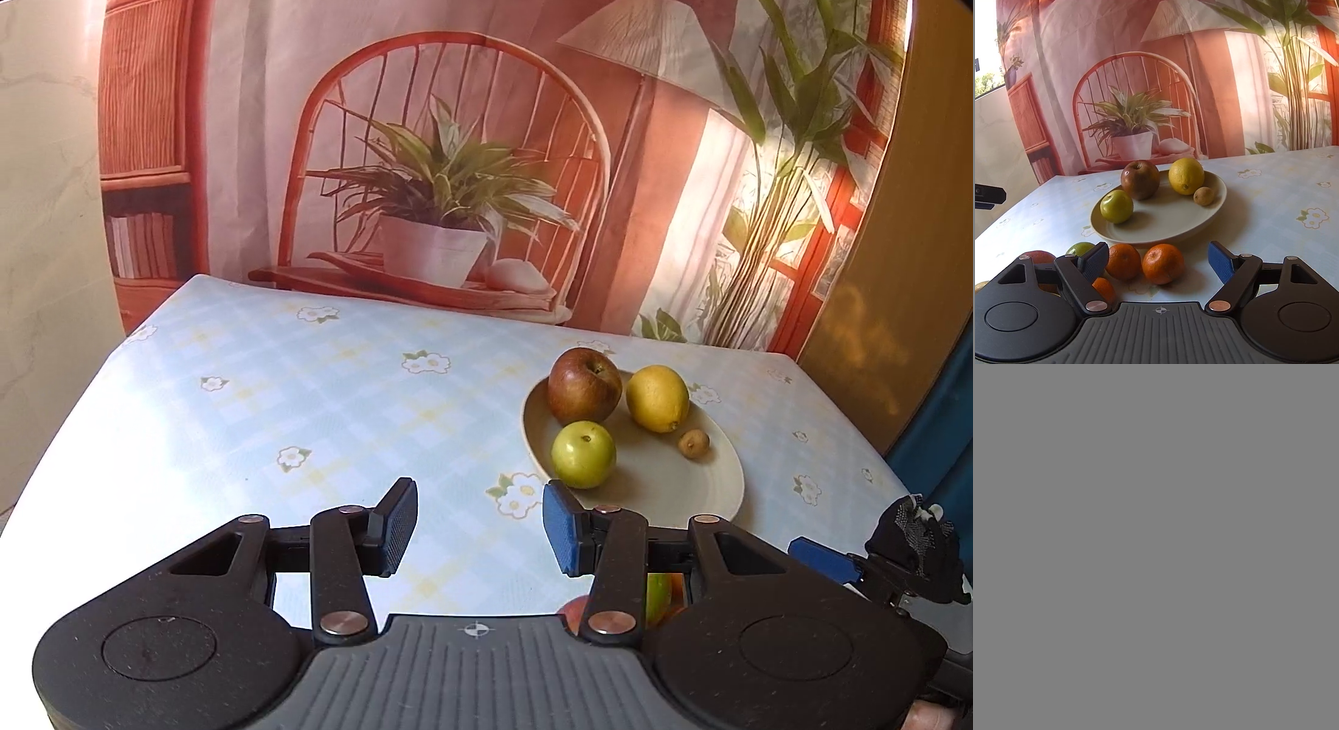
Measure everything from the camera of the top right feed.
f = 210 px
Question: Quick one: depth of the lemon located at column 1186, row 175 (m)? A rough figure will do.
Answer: approx. 0.29 metres

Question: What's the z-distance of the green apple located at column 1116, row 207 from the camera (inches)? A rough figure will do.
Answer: approx. 11 inches

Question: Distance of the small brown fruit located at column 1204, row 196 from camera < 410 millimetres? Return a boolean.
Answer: true

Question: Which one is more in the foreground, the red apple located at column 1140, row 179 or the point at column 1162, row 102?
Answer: the red apple located at column 1140, row 179

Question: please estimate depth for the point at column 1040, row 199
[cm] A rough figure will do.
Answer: approx. 50 centimetres

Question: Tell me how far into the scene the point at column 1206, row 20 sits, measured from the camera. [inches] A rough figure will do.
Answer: approx. 16 inches

